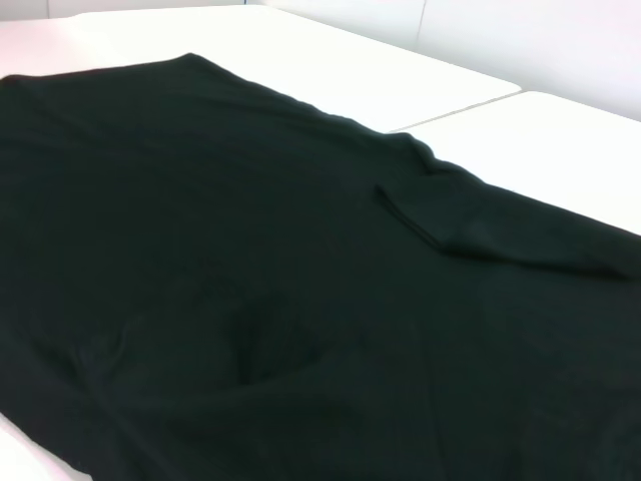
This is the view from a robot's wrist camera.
Input: i need the depth for point (570, 270)
[A] 1336 mm
[B] 780 mm
[C] 455 mm
Output: C
Input: For this image, determine the depth of point (72, 175).
[A] 483 mm
[B] 730 mm
Output: A
Input: camera to point (159, 192) distance pls
[A] 478 mm
[B] 719 mm
[C] 318 mm
Output: A
Input: How far does the camera sit from point (325, 204)?
[A] 311 mm
[B] 495 mm
Output: B
Input: What's the distance to point (473, 399) from the camera position?
[A] 322 mm
[B] 609 mm
Output: A
Input: How far does point (333, 241) lie from the point of view of this shot?
[A] 447 mm
[B] 3698 mm
[C] 904 mm
[D] 1828 mm
Output: A
Input: camera to point (471, 133) distance pls
[A] 372 mm
[B] 2542 mm
[C] 705 mm
[D] 1339 mm
Output: C
